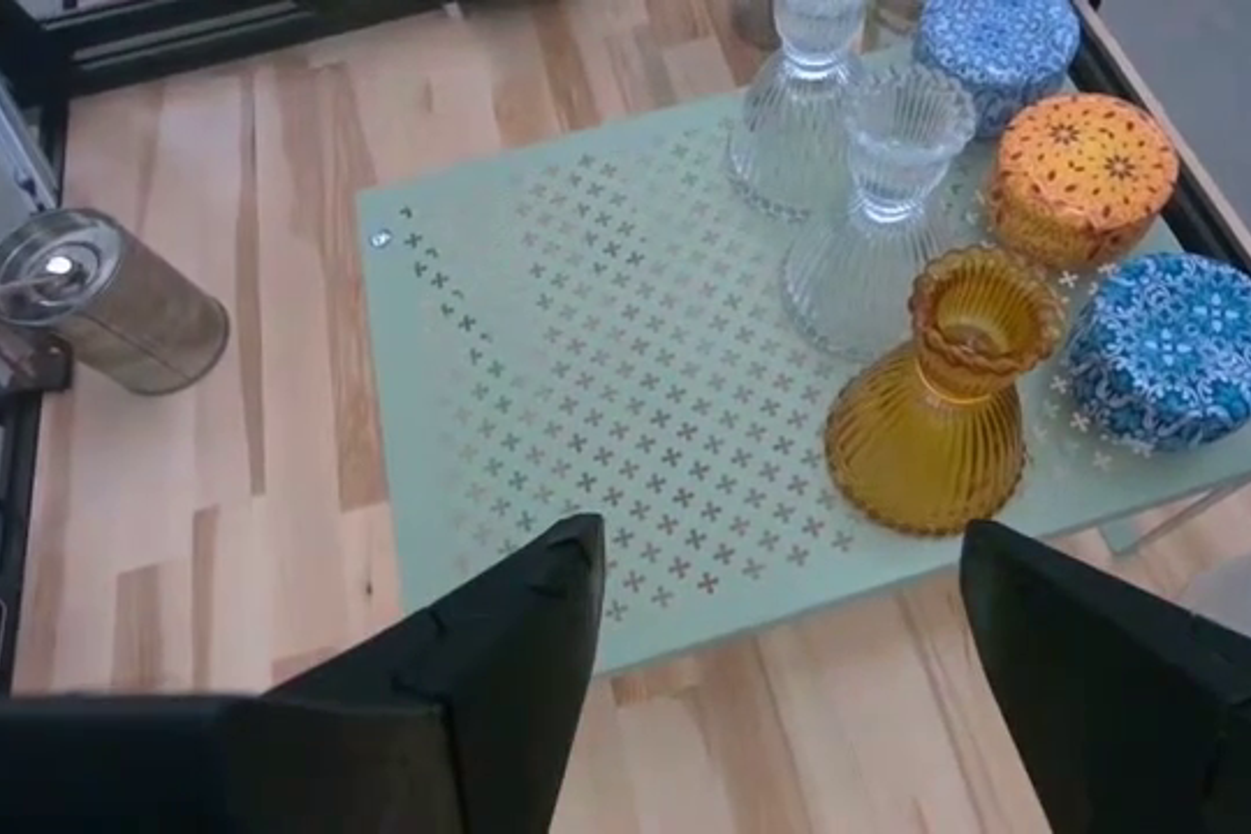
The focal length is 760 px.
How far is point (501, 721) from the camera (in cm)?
6.9
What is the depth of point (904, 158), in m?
0.212
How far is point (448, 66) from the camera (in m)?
0.565
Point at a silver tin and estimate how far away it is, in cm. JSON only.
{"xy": [144, 325], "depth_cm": 42.2}
